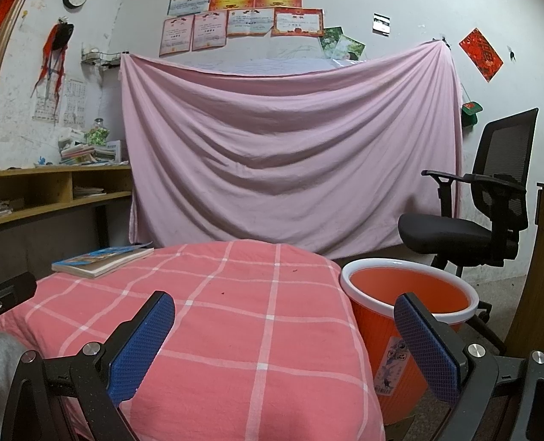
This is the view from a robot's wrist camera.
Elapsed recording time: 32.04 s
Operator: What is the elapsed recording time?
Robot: The elapsed recording time is 32.04 s.
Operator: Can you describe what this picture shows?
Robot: A room with a pink checked cloth over a surface in front, a large pink sheet hung on the wall, an orange bucket, a black office chair and a wooden shelf, with a gripper's fingers at the bottom edge.
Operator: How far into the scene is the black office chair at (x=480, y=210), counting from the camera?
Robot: Looks like 928 mm.
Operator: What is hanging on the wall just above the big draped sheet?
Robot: Several paper certificates are on the wall above the sheet.
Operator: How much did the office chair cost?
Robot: Can't tell from the photo.
